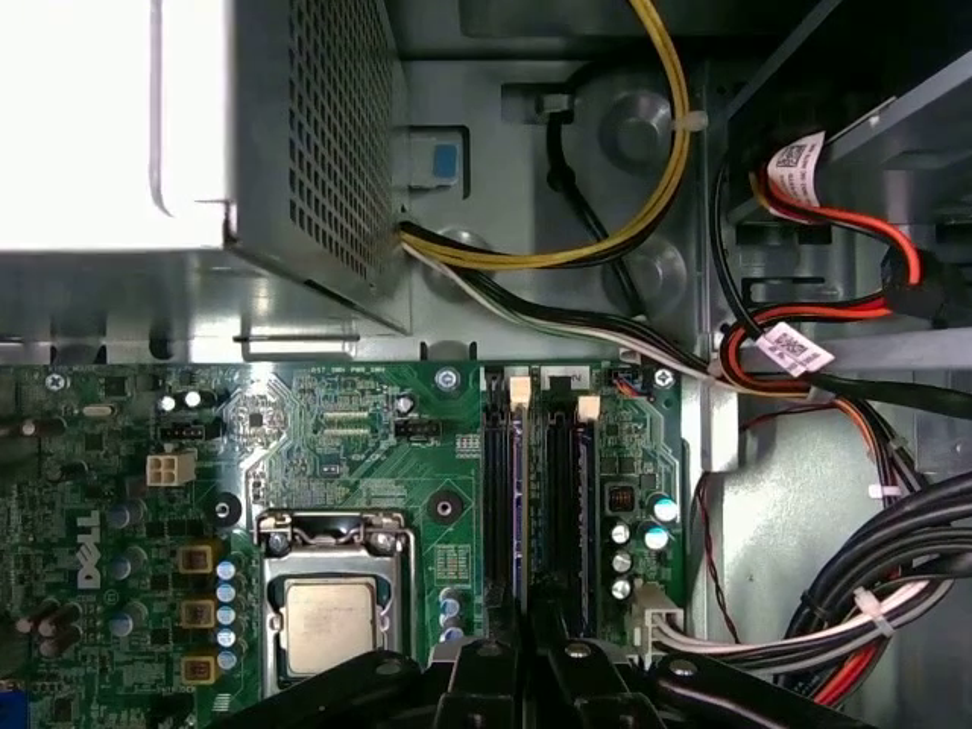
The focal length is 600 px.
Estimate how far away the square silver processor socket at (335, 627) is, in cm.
19.8
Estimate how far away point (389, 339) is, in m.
0.210
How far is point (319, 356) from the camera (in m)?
0.206
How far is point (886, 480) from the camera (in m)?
0.163
